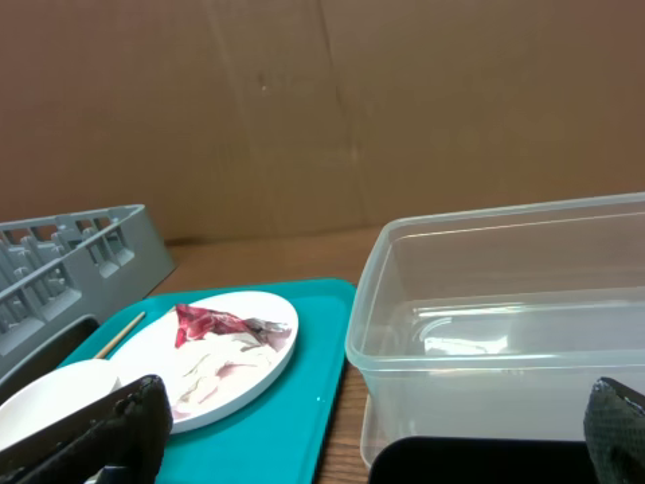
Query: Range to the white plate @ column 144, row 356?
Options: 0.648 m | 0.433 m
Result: 0.433 m
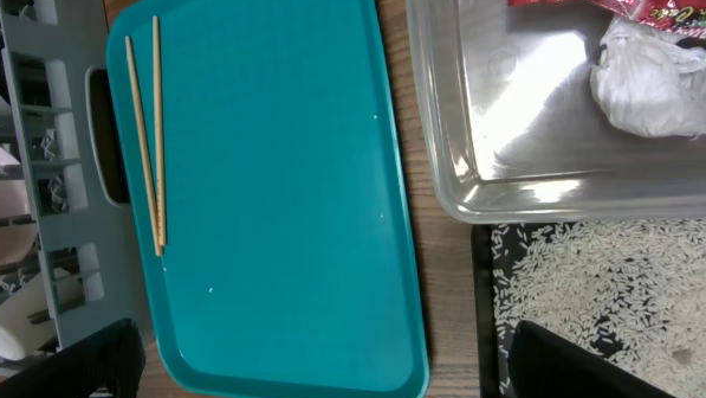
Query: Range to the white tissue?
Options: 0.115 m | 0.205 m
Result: 0.205 m
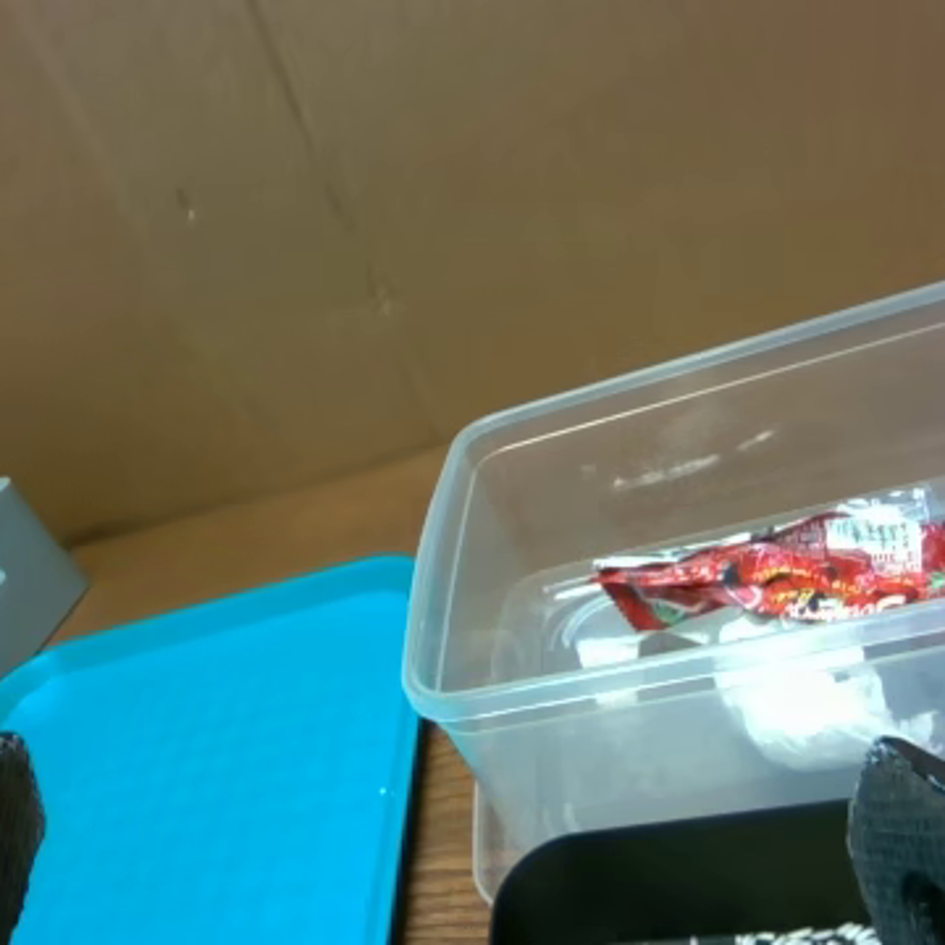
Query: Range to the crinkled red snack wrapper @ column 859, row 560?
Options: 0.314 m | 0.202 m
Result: 0.314 m
